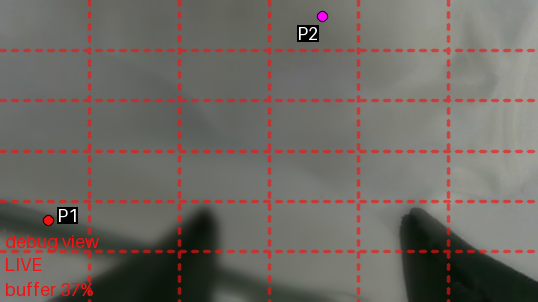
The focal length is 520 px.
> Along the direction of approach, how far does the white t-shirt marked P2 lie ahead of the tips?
Roughly 0.063 m.
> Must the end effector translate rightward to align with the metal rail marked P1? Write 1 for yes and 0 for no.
0
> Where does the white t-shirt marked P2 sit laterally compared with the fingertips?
0.005 m right.
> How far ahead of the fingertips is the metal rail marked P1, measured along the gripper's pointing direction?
Roughly 0.047 m.
